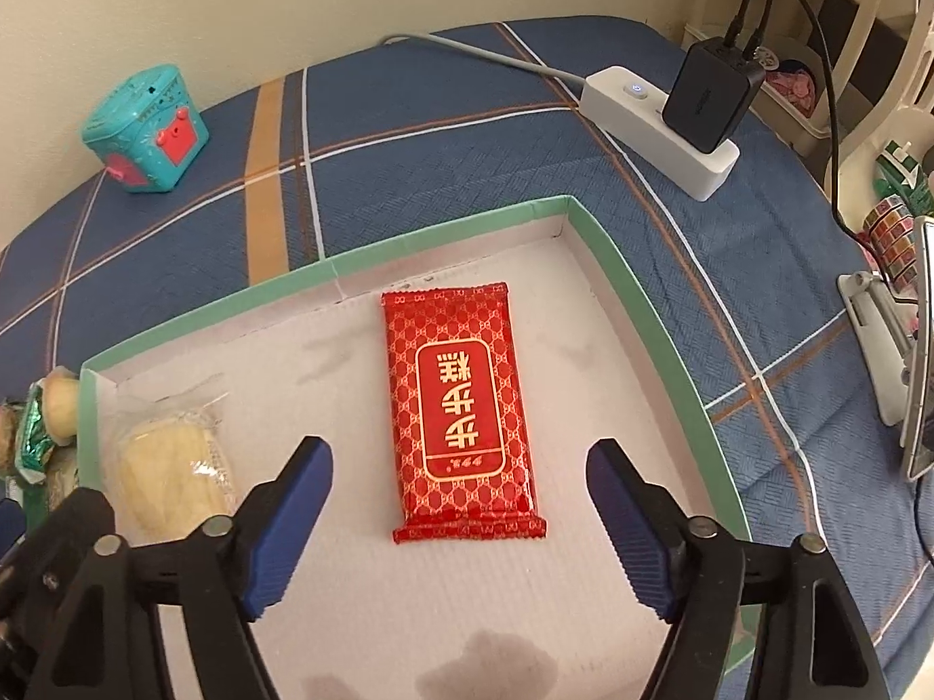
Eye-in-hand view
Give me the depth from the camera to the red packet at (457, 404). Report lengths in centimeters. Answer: 16.9 centimeters.
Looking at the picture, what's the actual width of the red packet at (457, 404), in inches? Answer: 2.1 inches.
